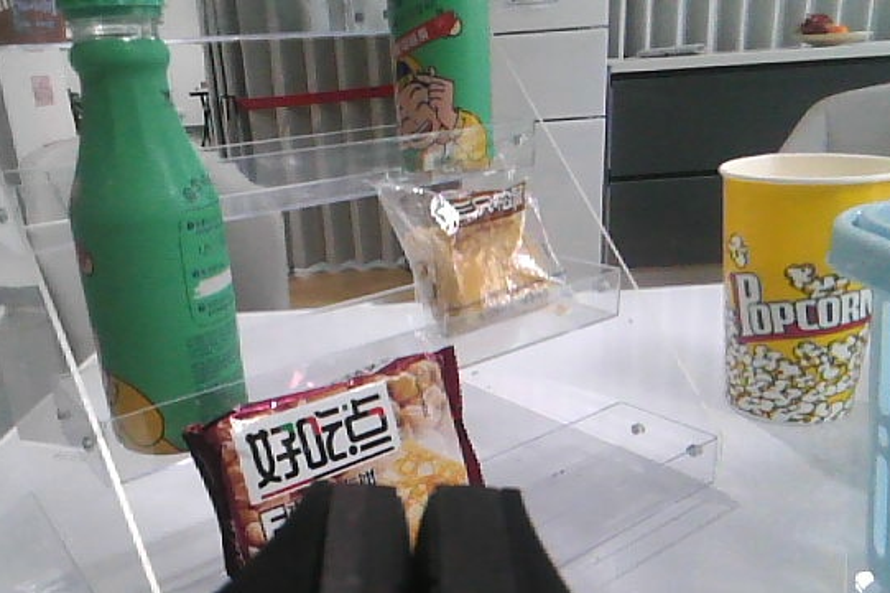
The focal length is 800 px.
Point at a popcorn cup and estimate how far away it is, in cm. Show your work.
Location: (795, 282)
Opposite edges: (815, 152), (815, 424)
Size in the image = 424 - 152 = 272 px
True size ~ 20.1 cm
Depth = focal length * true size / size in the image = 800 * 20.1 / 272 = 59.1 cm
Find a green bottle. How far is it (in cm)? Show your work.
Location: (153, 282)
Opposite edges: (73, 234), (221, 208)
Size in the image = sqrt((221 - 73)**2 + (234 - 208)**2) = 150 px
True size ~ 6.4 cm
Depth = focal length * true size / size in the image = 800 * 6.4 / 150 = 34.1 cm
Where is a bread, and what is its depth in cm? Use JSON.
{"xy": [474, 247], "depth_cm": 48.0}
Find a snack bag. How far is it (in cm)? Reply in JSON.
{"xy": [334, 453], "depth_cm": 36.7}
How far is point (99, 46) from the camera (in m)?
0.327
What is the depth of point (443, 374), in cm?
41.0
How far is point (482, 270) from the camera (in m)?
0.482
